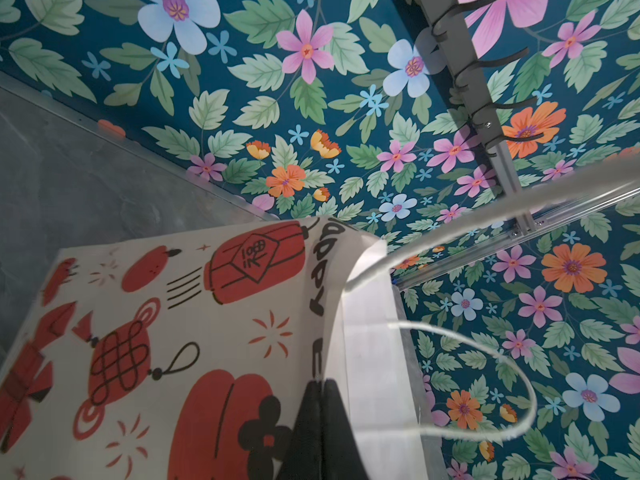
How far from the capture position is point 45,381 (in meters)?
0.16

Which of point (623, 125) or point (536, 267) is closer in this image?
point (623, 125)

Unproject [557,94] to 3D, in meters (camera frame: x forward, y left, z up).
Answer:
(0.427, -0.380, 0.217)

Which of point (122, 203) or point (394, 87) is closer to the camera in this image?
point (122, 203)

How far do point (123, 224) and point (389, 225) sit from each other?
0.54 metres

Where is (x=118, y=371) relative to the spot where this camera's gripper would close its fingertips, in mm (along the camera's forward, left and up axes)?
(44, 104, -10)

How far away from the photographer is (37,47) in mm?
306

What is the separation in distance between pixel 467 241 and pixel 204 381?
2.704 ft

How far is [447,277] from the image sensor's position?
854 mm

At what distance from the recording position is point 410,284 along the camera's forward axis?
3.010 feet

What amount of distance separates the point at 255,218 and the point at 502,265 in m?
0.70

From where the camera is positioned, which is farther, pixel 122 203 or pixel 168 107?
pixel 168 107

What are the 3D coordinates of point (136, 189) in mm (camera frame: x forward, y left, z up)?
(362, 245, 63)

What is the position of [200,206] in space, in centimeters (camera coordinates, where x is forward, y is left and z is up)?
(42.8, 19.0, 4.9)

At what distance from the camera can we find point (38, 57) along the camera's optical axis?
1.026ft

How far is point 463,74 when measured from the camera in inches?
13.44

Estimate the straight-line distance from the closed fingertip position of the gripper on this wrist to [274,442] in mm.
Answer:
22

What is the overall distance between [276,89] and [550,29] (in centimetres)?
36.8

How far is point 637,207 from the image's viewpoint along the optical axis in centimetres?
61.7

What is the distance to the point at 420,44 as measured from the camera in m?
0.35

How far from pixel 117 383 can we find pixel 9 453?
3.21 inches

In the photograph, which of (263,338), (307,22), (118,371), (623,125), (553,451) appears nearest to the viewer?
(263,338)

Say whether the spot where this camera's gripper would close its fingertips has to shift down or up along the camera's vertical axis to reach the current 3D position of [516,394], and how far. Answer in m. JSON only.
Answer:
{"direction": "down", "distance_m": 0.307}

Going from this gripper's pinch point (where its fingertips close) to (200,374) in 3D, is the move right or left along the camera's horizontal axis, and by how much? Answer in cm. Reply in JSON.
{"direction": "left", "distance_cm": 5.3}

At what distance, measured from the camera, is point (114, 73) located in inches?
13.25

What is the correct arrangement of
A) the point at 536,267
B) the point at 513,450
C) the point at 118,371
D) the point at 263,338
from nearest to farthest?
the point at 263,338
the point at 118,371
the point at 513,450
the point at 536,267

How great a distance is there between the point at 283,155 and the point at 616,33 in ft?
1.60
